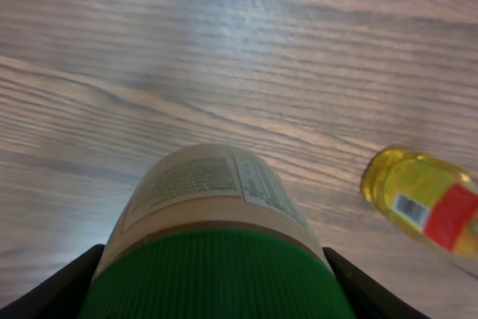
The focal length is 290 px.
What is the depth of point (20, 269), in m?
0.268
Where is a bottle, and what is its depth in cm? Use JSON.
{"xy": [427, 194], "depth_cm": 21.1}
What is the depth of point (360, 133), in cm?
26.1
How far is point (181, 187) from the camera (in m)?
0.083
